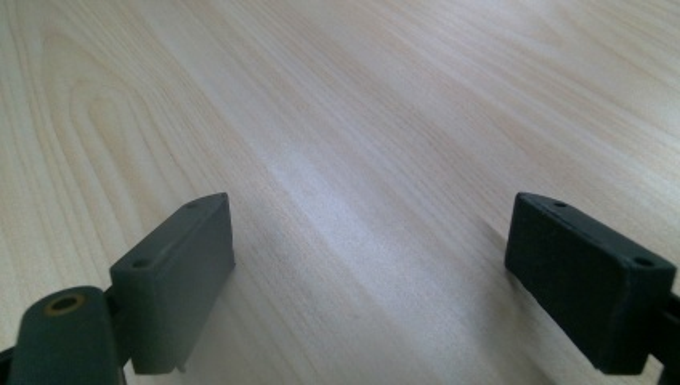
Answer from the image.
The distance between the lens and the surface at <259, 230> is 10.8 centimeters.
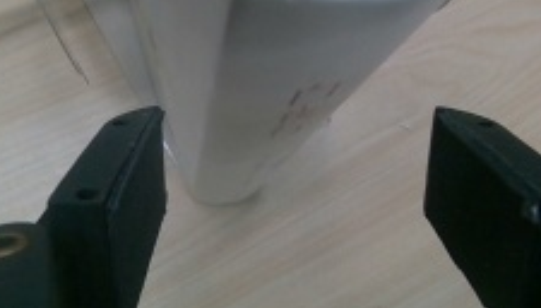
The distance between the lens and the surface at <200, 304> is 25.4 centimeters.
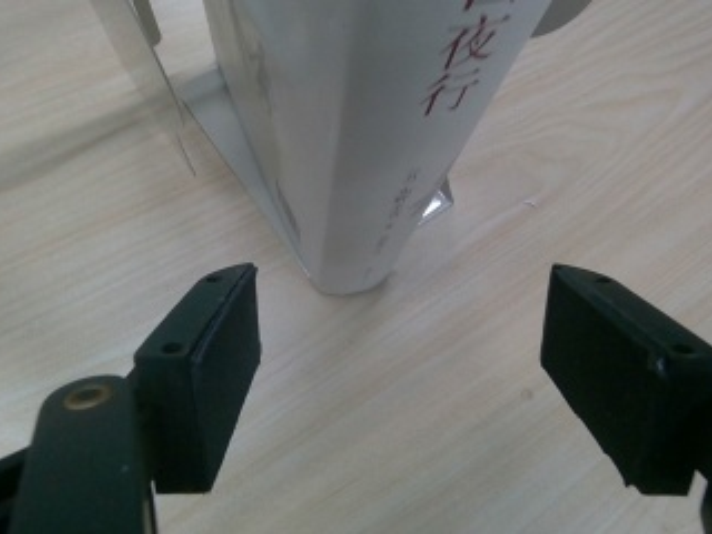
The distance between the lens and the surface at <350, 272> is 19.9 centimeters.
